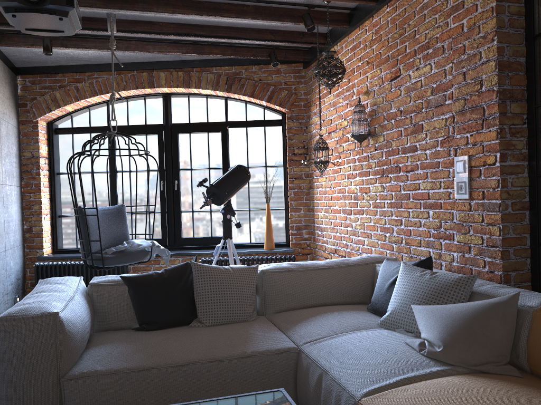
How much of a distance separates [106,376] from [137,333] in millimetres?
487

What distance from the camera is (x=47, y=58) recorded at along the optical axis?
203 inches

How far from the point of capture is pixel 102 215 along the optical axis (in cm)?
414

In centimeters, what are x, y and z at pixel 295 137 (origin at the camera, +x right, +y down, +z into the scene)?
(28, -78, 537)

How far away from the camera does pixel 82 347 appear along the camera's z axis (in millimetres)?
2253

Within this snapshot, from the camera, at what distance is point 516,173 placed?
8.41 ft

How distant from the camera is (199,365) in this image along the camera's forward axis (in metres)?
2.22

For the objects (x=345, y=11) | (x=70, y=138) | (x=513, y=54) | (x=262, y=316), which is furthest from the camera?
(x=70, y=138)

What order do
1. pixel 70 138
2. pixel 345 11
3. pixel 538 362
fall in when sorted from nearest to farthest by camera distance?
pixel 538 362, pixel 345 11, pixel 70 138

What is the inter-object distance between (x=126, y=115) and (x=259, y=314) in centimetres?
4168

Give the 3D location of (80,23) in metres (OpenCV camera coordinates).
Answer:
(-1.16, -1.11, 2.86)

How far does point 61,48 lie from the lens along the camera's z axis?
4454 millimetres

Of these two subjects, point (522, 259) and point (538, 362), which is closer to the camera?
point (538, 362)

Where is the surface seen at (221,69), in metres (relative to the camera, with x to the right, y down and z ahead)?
(-0.57, -1.56, 5.38)

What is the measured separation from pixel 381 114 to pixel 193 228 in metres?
2.86

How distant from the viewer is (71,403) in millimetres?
2054

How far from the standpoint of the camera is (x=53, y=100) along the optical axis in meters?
5.41

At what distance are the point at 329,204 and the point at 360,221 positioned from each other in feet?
2.27

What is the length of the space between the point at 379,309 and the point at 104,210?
8.62 ft

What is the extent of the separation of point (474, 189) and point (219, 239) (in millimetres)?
3490

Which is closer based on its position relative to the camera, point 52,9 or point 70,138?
point 52,9

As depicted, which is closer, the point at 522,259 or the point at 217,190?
the point at 522,259

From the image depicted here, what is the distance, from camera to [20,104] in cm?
547
